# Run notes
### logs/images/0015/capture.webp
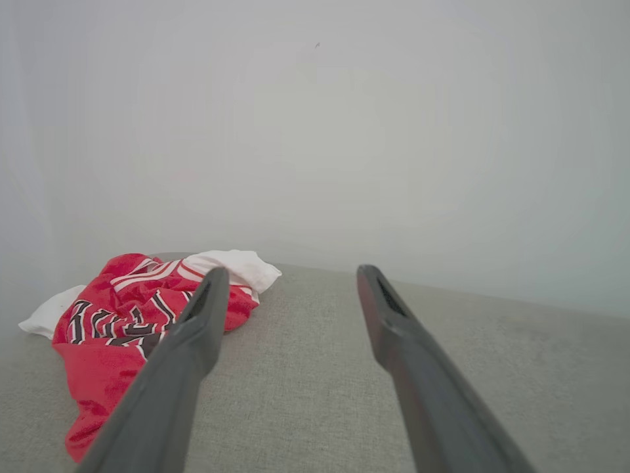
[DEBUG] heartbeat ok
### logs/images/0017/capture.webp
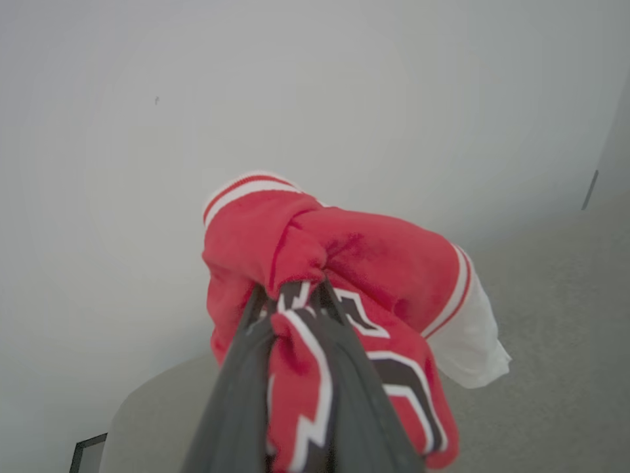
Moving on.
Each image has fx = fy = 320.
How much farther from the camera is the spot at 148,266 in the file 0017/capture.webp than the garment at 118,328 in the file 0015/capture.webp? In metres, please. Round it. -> 0.26 m
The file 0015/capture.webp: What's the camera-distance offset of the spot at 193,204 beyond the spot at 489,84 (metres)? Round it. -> 0.09 m
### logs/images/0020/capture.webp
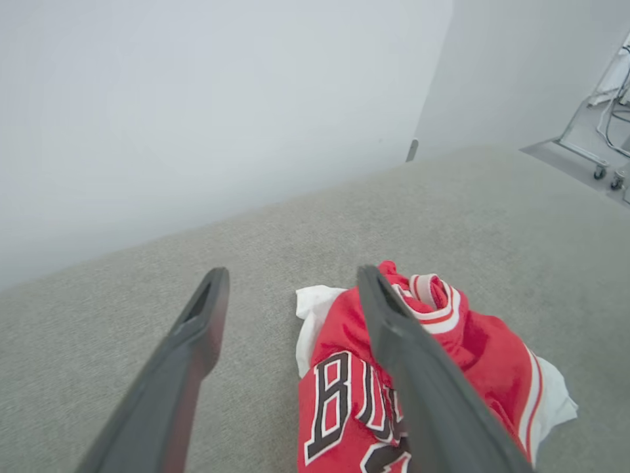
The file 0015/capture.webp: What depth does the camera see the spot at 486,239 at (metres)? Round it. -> 0.65 m
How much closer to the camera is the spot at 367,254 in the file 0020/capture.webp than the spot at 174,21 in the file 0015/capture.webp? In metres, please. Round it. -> 0.14 m
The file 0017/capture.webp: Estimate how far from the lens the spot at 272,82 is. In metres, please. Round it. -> 0.41 m
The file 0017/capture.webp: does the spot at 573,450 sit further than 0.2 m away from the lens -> yes
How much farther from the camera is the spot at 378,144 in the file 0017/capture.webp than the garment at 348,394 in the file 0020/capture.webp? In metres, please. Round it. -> 0.28 m
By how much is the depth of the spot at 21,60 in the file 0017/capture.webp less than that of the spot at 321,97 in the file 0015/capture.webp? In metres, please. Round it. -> 0.23 m
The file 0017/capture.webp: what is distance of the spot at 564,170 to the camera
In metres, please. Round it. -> 0.57 m
